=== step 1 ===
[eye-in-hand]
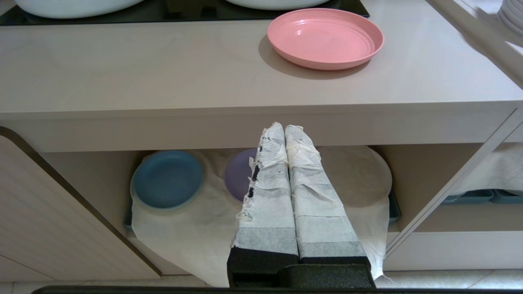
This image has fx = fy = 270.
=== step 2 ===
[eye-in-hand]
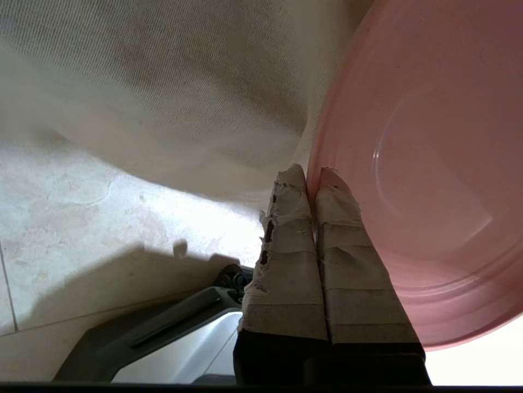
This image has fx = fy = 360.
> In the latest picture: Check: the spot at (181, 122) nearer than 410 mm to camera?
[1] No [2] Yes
[2]
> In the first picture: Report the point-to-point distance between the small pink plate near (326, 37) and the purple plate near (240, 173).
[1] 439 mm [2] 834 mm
[1]
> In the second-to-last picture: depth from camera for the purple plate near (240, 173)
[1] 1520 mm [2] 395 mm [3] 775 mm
[3]
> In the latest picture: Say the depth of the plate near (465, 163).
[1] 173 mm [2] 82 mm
[1]
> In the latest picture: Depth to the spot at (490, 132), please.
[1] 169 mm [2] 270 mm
[1]
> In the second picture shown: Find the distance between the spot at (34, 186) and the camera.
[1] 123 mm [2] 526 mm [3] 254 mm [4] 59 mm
[2]
